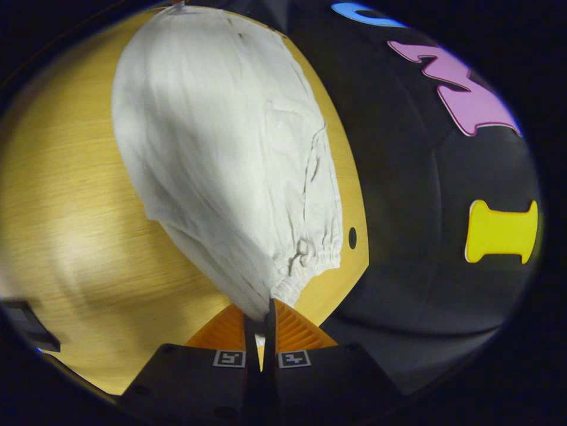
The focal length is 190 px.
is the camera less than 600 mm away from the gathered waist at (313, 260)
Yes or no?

yes

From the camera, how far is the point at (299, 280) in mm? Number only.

226

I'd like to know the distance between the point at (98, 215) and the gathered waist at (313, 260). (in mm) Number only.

256

